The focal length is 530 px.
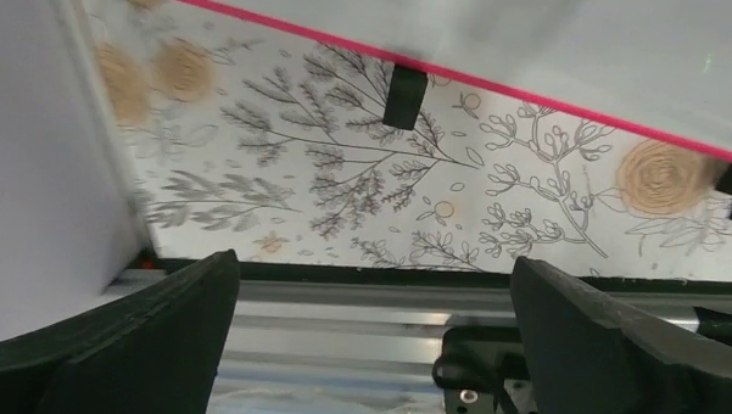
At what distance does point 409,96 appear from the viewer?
216 mm

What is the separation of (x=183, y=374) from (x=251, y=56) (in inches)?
6.24

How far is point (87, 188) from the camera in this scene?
11.72 inches

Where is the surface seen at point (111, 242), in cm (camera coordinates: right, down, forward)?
(-15.3, 2.2, 31.9)

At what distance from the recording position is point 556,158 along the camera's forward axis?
22.8cm

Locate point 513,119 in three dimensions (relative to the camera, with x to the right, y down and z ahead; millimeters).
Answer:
(63, -38, 224)

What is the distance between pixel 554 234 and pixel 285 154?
0.134m

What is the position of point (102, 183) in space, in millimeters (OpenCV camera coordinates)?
(-148, -13, 297)

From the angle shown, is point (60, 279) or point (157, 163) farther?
point (60, 279)

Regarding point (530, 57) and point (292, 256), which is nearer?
point (530, 57)

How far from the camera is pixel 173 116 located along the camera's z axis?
0.257 m

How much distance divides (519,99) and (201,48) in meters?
0.142

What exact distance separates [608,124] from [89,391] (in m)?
0.208

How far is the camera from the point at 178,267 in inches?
12.19

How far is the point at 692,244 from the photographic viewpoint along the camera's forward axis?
0.234 m

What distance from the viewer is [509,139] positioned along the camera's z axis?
228mm

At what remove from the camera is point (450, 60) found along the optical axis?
0.217 m

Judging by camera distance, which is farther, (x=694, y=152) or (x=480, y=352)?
(x=480, y=352)

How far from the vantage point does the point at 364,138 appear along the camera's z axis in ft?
0.795

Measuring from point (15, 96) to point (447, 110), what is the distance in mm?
211

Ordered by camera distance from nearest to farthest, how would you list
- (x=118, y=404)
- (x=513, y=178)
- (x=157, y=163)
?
1. (x=118, y=404)
2. (x=513, y=178)
3. (x=157, y=163)

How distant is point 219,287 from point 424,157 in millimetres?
128

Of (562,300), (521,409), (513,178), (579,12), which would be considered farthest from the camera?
(521,409)
